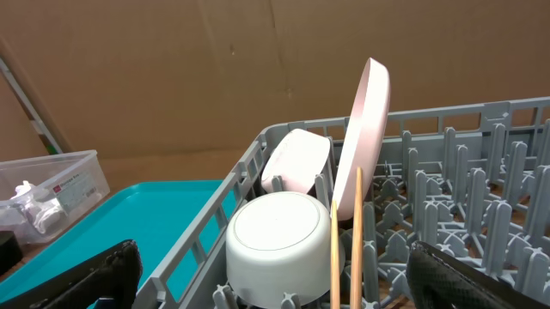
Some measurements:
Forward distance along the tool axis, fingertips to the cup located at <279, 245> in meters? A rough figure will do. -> The cup located at <279, 245> is 0.11 meters ahead.
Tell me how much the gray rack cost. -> The photo can't show what the rack cost.
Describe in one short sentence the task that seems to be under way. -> The gripper seems to be loading or unloading dishes in a gray dish rack.
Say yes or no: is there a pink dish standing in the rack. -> Yes, there is.
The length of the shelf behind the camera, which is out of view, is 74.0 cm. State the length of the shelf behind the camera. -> 74.0 cm
